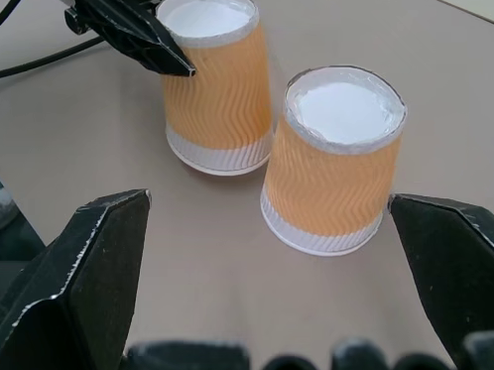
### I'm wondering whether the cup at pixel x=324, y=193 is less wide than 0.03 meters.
nope

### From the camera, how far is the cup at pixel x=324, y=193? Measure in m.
Somewhere near 0.194 meters.

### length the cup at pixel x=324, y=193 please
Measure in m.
Probably 0.103 meters.

